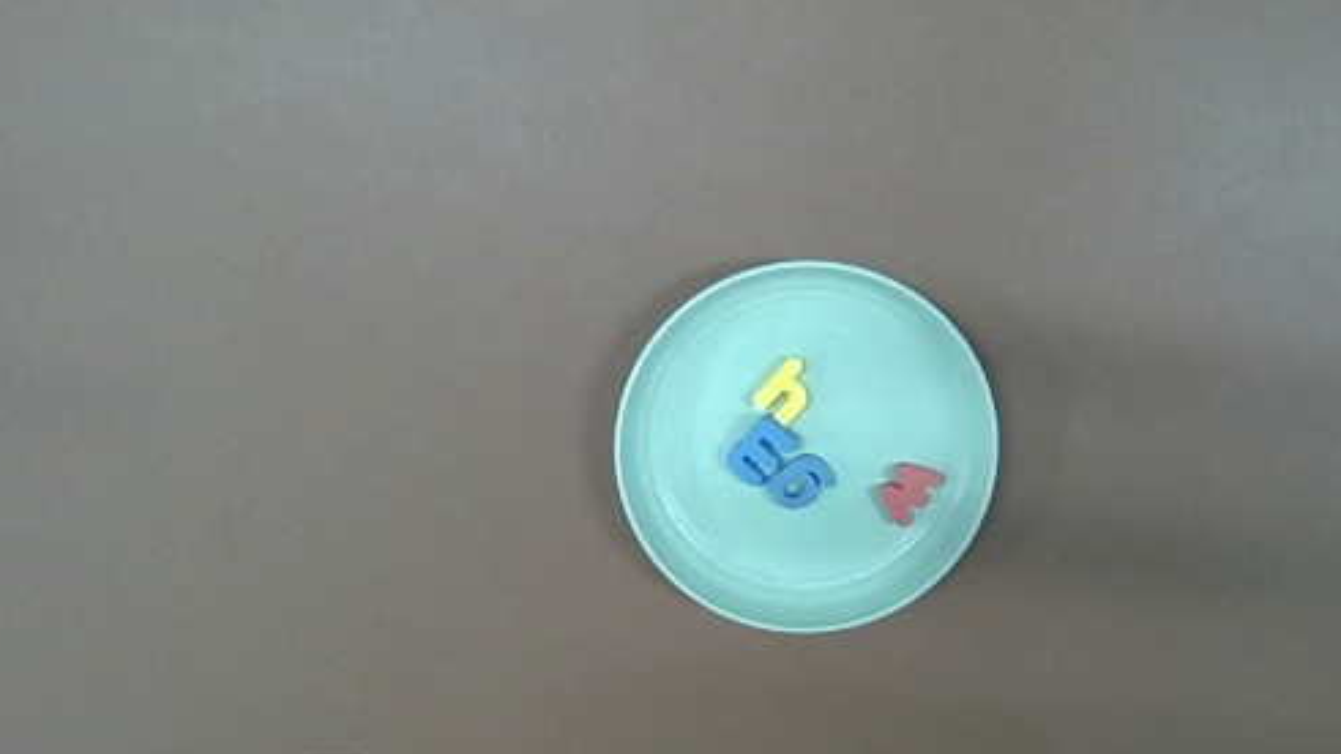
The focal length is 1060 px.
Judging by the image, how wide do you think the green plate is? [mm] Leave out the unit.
201
